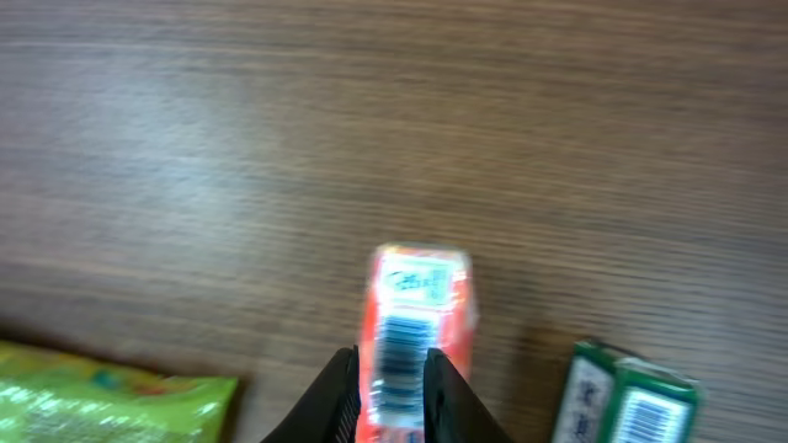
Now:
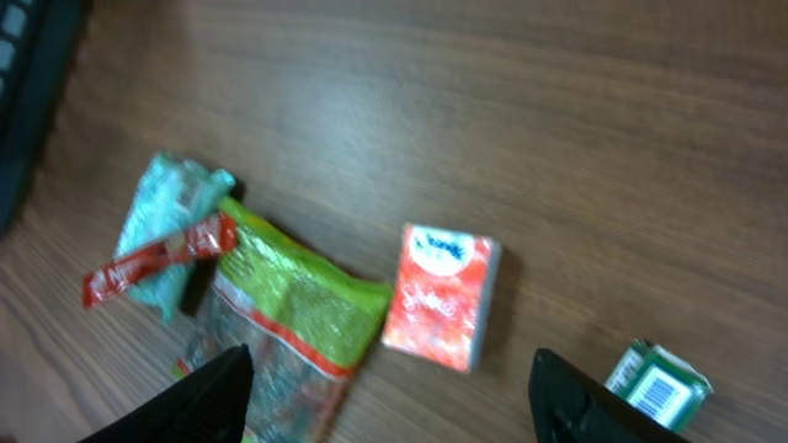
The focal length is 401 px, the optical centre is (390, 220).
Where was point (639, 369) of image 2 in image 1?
[610, 393]
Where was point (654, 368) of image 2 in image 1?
[634, 391]
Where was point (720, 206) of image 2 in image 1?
[629, 139]
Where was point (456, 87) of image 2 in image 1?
[247, 40]
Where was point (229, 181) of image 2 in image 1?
out of view
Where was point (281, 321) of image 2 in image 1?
out of view
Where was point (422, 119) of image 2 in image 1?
[207, 98]
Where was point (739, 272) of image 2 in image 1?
[668, 217]
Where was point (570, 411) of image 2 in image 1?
on the gripper
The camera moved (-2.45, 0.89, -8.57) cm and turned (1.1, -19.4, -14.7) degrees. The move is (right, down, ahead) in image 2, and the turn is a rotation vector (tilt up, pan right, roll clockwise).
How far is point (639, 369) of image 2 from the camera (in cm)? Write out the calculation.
Same point in image 1: (610, 393)
Lens distortion: small
With the camera's turn undone = (610, 393) rotated by (-1.1, 19.4, 14.7) degrees = (762, 539)
Parallax in y = 539 - 369 = 170 px
Pixels from centre = 539 - 220 = 319 px
Depth = (focal length * move down - pixels from centre * move ahead) / parallax = (401 * 0.89 - 319 * (-8.57)) / 170 = (356.89 - (-2733.83)) / 170 = 3090.72 / 170 = 18.2 cm
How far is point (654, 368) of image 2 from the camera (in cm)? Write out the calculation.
Same point in image 1: (634, 391)
Lens distortion: small
With the camera's turn undone = (634, 391) rotated by (-1.1, 19.4, 14.7) degrees = (802, 552)
Parallax in y = 552 - 368 = 184 px
Pixels from centre = 552 - 220 = 332 px
Depth = (focal length * move down - pixels from centre * move ahead) / parallax = (401 * 0.89 - 332 * (-8.57)) / 184 = (356.89 - (-2845.24)) / 184 = 3202.13 / 184 = 17.4 cm
